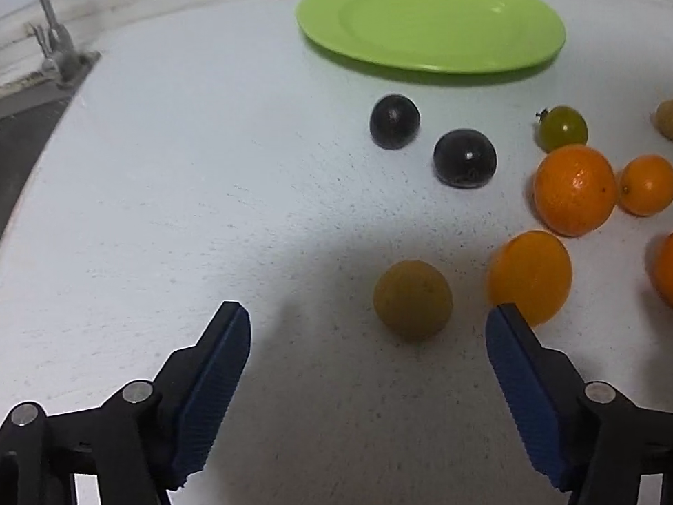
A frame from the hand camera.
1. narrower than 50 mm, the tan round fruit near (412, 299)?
Yes.
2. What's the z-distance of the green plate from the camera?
329 mm.
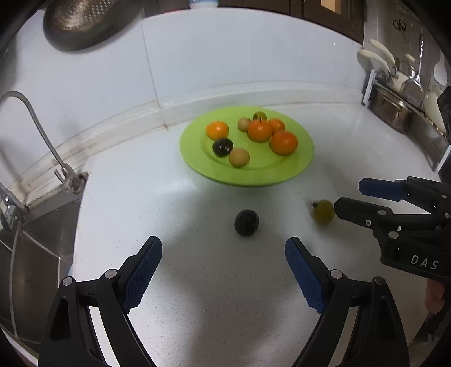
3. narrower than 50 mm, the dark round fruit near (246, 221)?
Yes.
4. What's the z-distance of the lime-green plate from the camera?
232 mm.
